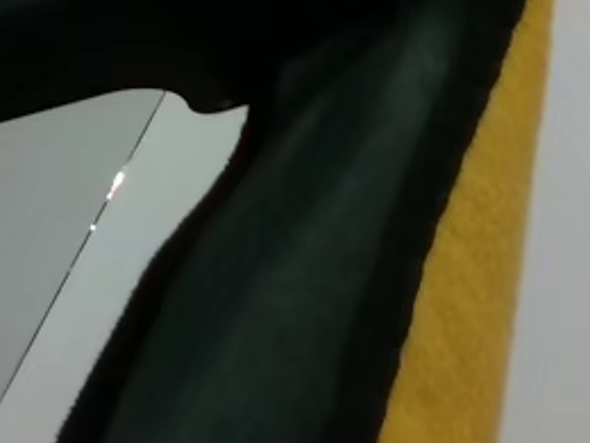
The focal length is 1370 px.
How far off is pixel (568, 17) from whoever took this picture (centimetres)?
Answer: Depth: 85.8cm.
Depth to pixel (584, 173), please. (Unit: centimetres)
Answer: Depth: 82.8cm.
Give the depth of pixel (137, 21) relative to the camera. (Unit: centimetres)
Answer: Its depth is about 28.4cm.
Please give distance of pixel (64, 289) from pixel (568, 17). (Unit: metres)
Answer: It comes to 0.349m.
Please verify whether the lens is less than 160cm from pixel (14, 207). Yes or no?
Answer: Yes
